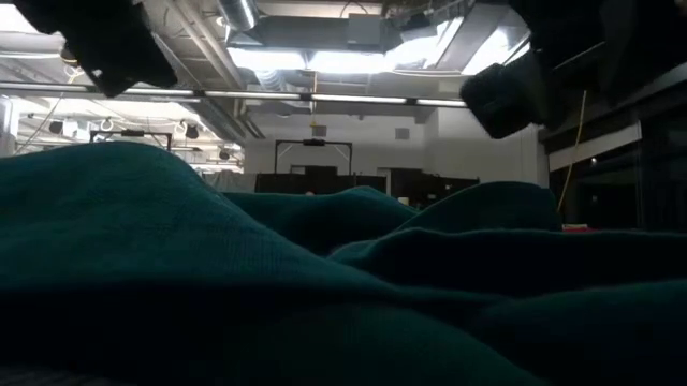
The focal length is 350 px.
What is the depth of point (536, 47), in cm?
27.7
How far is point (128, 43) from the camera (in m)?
0.217
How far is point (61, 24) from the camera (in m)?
0.207
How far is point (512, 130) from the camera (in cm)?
30.9
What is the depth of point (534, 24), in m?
0.271
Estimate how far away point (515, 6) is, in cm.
26.3
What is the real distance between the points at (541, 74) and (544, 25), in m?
0.055
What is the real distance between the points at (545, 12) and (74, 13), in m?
0.316
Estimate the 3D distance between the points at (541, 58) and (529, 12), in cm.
3.5
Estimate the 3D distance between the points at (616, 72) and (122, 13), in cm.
29.2
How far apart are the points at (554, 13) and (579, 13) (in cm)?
1.7
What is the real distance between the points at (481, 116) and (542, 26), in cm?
8.0
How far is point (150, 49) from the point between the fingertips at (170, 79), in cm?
2.0
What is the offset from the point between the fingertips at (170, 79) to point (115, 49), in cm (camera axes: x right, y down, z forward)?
-2.5, -1.3, -1.6
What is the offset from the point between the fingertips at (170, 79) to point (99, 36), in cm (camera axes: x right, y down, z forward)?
-3.3, -1.9, -2.0
